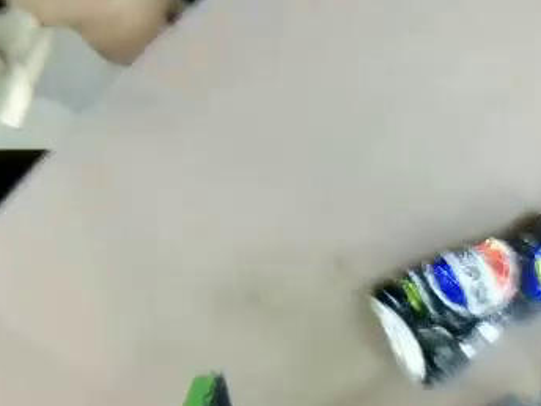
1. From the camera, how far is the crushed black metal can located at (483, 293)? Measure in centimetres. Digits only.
29.9
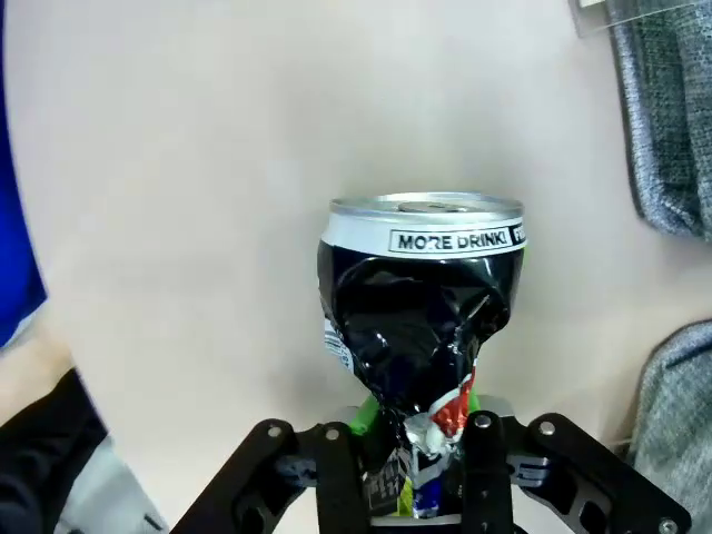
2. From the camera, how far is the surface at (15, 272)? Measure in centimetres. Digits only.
19.2
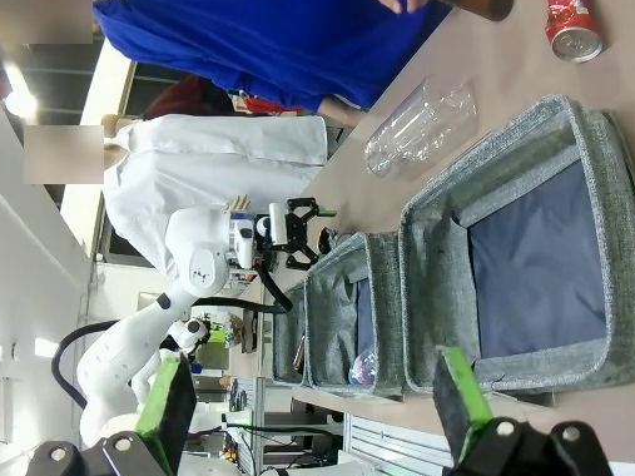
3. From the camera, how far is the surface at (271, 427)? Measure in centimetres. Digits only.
219.3
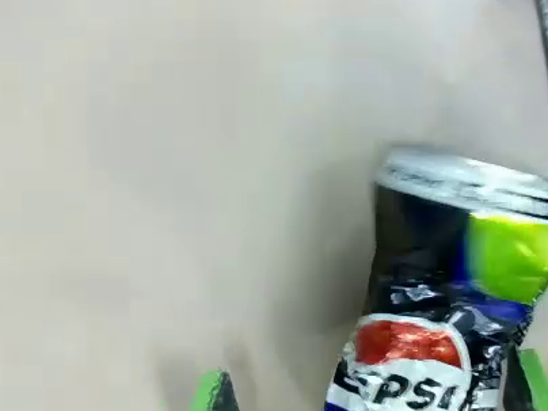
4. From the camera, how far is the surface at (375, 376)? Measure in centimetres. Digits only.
12.0
